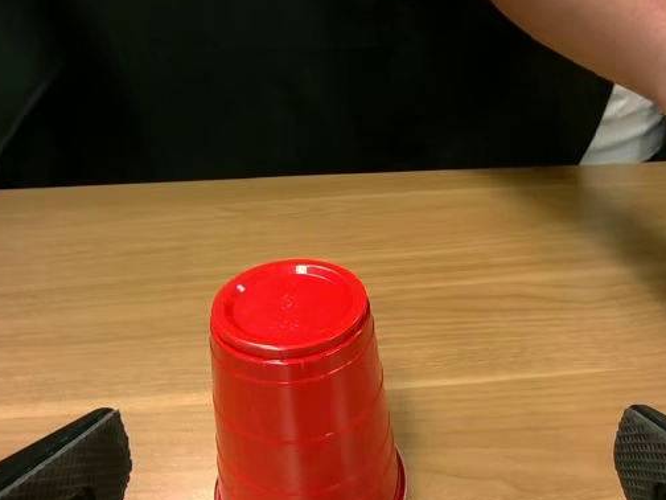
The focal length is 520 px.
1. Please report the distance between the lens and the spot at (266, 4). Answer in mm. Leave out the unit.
609
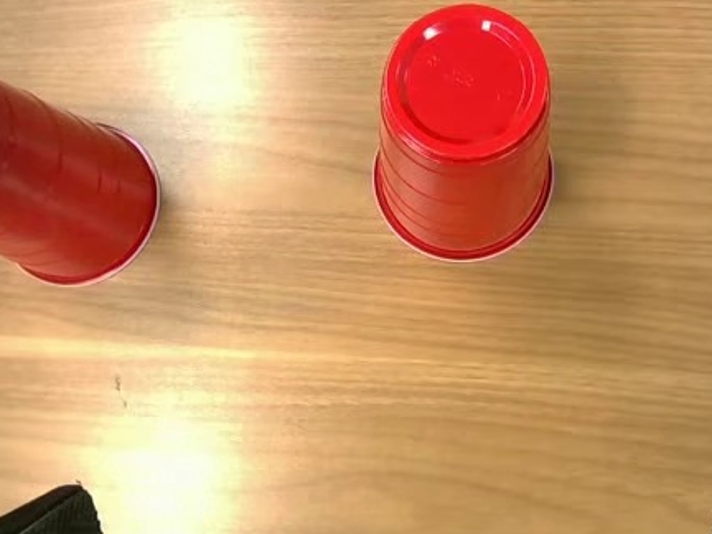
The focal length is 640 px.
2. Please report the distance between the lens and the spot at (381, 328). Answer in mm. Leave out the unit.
342
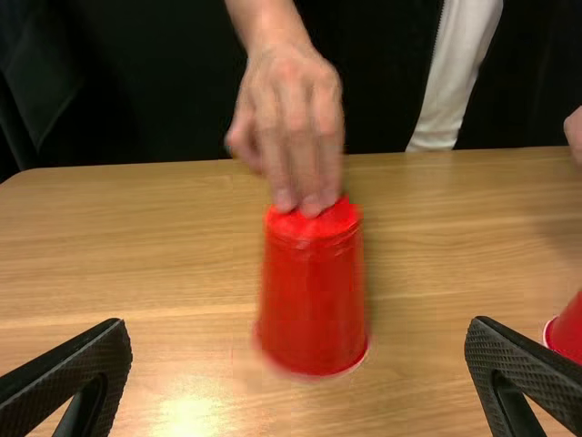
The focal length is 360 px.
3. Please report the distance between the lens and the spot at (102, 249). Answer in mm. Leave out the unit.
389
